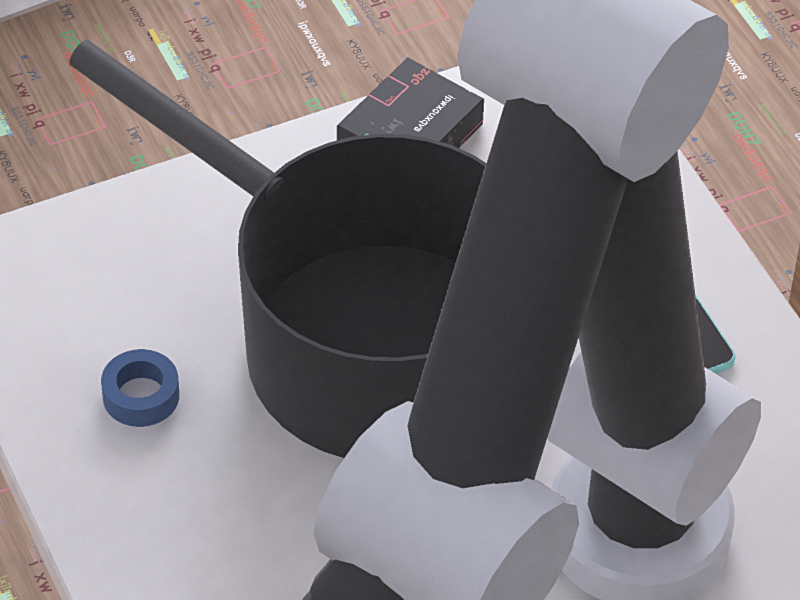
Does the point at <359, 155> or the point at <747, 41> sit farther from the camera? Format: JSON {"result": "point at <747, 41>"}
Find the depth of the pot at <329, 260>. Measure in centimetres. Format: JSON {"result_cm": 207}
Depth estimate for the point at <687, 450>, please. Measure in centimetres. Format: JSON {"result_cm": 177}
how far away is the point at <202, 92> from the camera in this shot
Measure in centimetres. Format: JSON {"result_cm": 315}
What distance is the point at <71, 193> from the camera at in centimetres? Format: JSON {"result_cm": 211}
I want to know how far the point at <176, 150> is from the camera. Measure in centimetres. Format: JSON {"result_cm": 310}
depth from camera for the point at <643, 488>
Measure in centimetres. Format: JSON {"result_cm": 180}
